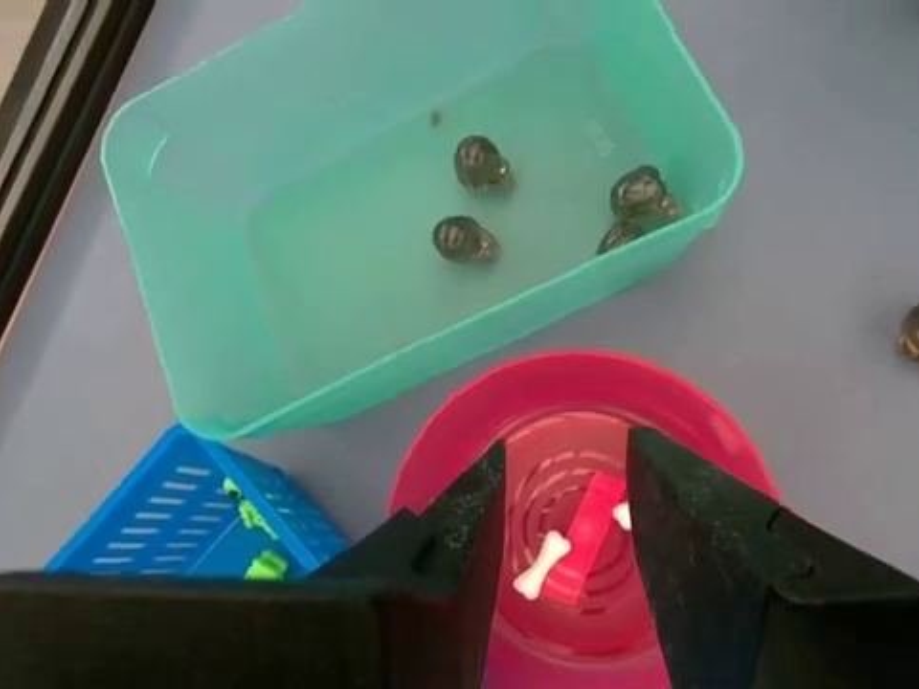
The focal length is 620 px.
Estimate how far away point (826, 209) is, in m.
0.226
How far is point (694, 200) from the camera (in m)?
0.217
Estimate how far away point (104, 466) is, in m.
0.266
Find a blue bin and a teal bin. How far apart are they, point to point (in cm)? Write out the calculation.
Blue bin: at (190, 517), depth: about 23.1 cm
Teal bin: at (182, 228), depth: about 23.3 cm
Offset in the image plane: about 10.9 cm
Depth offset = 23.3 - 23.1 = 0.2 cm
Total distance = sqrt(offset in the image plane^2 + depth offset^2) = sqrt(10.9^2 + 0.2^2) = 10.9 cm
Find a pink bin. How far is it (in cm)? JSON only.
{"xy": [717, 431], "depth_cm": 18.4}
